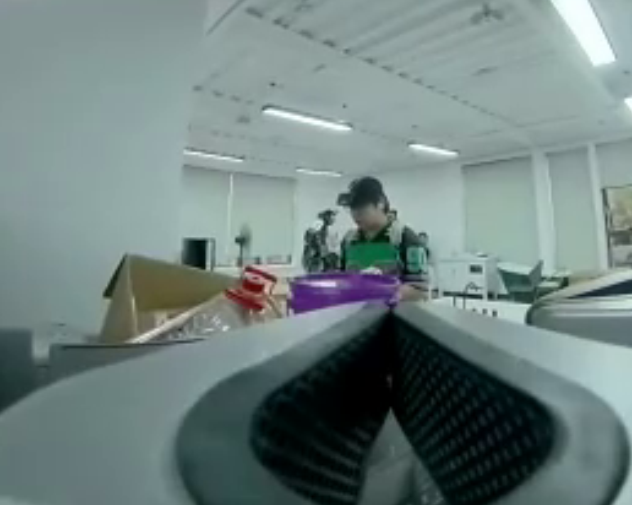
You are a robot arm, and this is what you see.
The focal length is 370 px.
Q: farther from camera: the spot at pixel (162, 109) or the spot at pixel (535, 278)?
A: spot at pixel (535, 278)
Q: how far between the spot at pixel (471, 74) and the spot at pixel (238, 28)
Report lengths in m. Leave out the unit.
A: 2.13
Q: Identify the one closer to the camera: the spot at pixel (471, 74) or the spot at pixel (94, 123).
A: spot at pixel (94, 123)
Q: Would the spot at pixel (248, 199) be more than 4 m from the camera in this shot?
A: yes
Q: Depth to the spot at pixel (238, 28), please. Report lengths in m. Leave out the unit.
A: 2.40
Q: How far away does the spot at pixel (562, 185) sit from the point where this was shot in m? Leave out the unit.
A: 4.20
